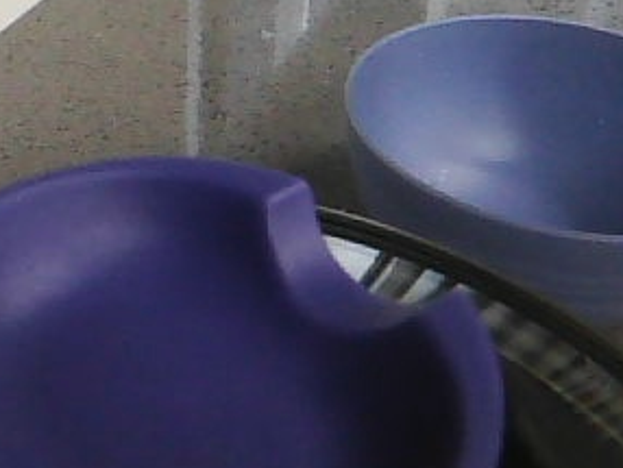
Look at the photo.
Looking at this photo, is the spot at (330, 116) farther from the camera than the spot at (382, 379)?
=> yes
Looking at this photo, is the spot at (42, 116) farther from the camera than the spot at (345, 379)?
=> yes
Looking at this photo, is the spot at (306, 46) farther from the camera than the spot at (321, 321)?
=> yes
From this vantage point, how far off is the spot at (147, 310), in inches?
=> 4.7
